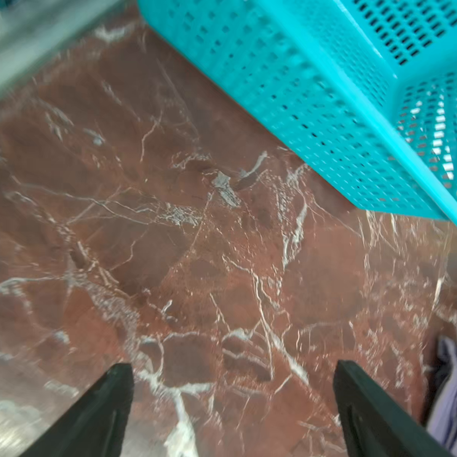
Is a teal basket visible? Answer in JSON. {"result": true}
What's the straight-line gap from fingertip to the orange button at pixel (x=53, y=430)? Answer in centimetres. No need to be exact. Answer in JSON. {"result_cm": null}
